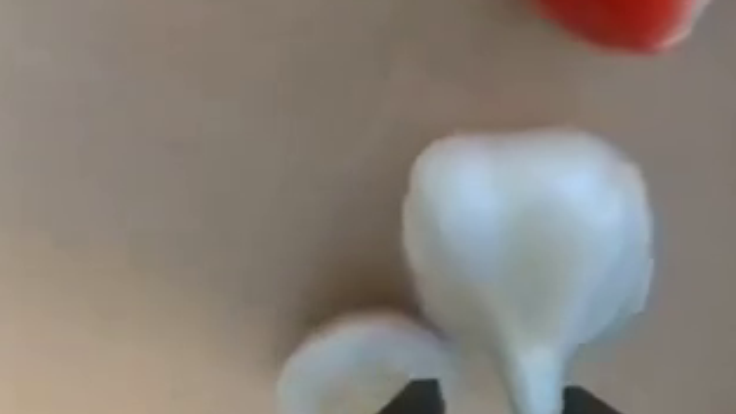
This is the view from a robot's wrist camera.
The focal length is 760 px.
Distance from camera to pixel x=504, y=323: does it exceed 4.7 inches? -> Nope
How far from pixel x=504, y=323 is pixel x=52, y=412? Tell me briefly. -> About 3.6 inches.
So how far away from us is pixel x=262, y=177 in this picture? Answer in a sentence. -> The depth is 4.6 inches.
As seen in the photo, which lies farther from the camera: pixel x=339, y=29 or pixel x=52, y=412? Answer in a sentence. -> Pixel x=52, y=412 is further away.
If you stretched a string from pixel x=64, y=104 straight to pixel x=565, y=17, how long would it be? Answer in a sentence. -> I get 2.7 inches.
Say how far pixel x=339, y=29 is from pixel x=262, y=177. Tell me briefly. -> Looks like 1.0 inches.
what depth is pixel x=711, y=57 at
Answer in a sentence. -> I'd say 4.1 inches.
